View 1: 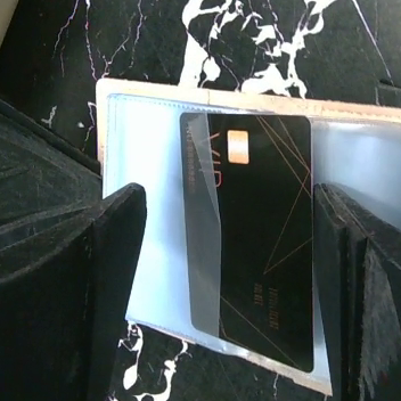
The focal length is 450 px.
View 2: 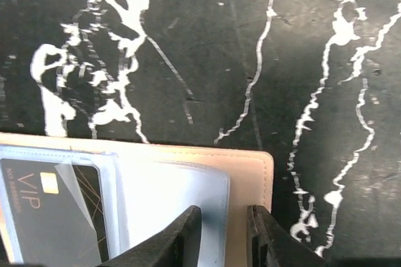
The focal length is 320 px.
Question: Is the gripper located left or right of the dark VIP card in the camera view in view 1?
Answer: Left

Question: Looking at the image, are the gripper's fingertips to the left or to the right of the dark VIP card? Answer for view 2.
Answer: Right

